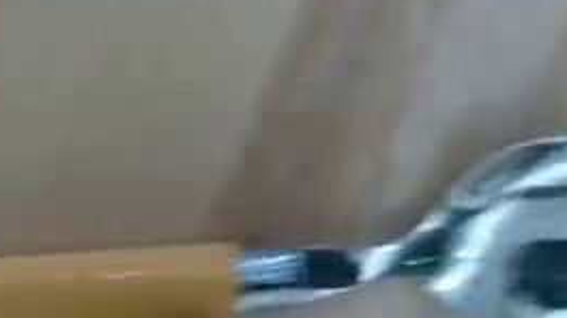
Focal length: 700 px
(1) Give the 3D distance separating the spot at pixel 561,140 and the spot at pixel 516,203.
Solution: 0.015 m
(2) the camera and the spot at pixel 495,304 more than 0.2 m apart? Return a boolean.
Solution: false
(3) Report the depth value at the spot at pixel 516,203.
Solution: 0.110 m
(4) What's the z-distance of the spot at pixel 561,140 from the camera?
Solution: 0.116 m
